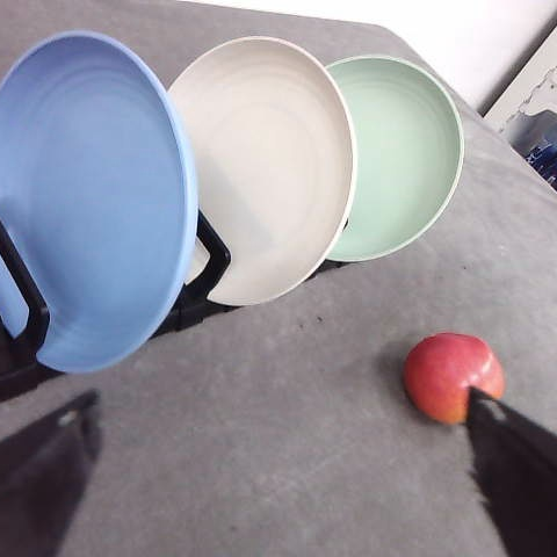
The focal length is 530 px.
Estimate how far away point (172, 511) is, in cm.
33.9
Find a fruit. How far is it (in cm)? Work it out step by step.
Position in the image: (454, 375)
Edges: (412, 400), (491, 348)
Apparent span = sqrt((491 - 412)^2 + (400 - 348)^2) = 95 px
Actual span: about 8.2 cm
Distance = focal length * actual span / apparent span = 530 * 8.2 / 95 = 45.7 cm
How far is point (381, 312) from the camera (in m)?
0.542
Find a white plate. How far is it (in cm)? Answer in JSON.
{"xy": [269, 174], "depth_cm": 42.7}
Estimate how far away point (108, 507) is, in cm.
32.6
